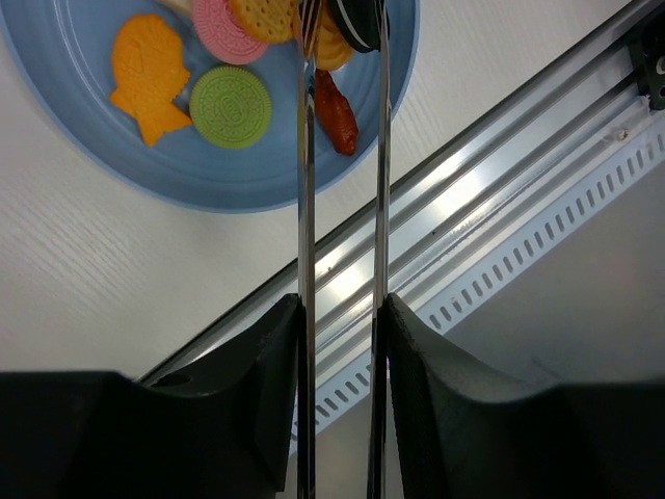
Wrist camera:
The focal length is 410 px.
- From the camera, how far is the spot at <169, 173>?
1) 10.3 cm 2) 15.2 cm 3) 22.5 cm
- 3
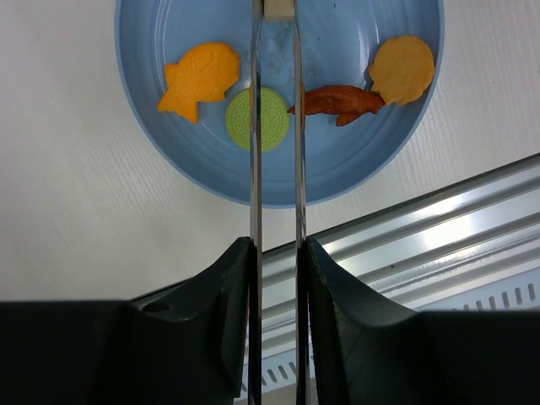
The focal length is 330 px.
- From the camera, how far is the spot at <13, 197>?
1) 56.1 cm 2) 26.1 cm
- 2
